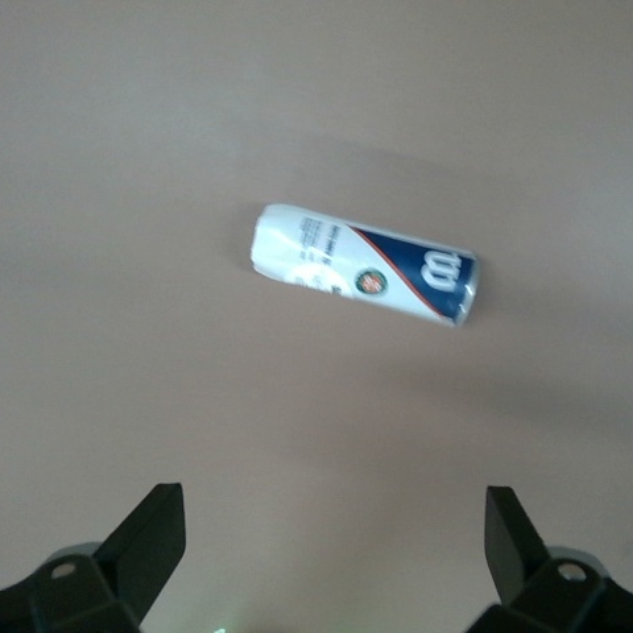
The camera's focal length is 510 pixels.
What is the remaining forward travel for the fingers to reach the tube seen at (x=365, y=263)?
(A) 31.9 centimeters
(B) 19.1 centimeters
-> (A) 31.9 centimeters
